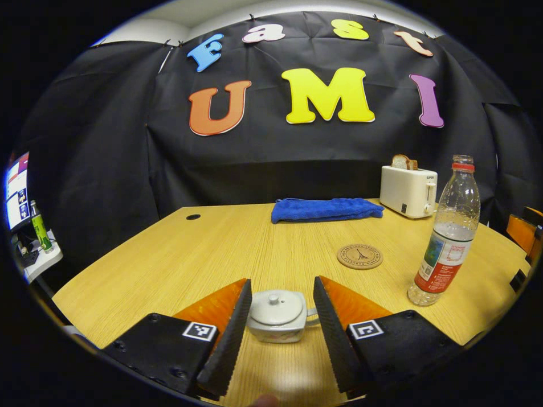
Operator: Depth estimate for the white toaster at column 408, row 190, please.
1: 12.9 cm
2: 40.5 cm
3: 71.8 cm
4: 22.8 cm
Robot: 2
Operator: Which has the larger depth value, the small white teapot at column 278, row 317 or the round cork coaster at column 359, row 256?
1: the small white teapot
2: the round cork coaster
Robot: 2
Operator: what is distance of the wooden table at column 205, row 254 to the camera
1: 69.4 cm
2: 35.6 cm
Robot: 2
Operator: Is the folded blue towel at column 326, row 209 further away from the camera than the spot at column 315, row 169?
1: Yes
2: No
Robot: 2
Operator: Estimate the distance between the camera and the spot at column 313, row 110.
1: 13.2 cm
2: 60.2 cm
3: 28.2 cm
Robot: 2
